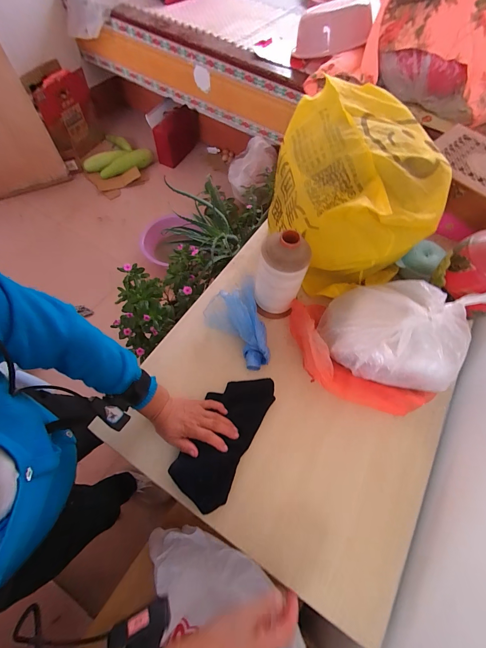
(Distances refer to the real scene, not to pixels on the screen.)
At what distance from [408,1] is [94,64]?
6.749 feet

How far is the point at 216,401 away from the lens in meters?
0.560

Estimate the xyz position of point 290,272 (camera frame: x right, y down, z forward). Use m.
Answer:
(0.089, -0.097, 0.528)

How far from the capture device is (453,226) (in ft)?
2.494

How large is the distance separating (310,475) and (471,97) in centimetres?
150.6

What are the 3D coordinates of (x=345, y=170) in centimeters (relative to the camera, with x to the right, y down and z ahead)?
(18.9, -28.3, 51.6)

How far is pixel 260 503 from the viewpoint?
0.509 m

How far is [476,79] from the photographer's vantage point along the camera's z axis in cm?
105.2

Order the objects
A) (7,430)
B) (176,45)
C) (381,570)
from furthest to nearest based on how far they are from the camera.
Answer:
(176,45) > (381,570) > (7,430)

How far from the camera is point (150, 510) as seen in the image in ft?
3.739

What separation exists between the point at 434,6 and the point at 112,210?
6.051 ft

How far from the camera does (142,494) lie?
1.074m

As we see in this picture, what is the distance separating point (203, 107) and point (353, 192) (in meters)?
1.809

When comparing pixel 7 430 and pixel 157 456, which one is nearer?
pixel 7 430

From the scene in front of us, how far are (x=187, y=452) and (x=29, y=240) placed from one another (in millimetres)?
1926

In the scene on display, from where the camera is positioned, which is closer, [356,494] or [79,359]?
[79,359]

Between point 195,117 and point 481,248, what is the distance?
2.365 meters

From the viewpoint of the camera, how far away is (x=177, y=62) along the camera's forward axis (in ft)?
5.571

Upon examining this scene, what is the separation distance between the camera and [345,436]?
540 mm

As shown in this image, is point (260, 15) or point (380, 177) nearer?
point (380, 177)

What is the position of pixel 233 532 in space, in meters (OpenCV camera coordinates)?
(-0.016, 0.361, 0.485)

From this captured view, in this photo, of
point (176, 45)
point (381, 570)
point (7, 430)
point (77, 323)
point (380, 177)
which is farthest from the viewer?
point (176, 45)

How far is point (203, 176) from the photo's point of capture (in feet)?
7.114
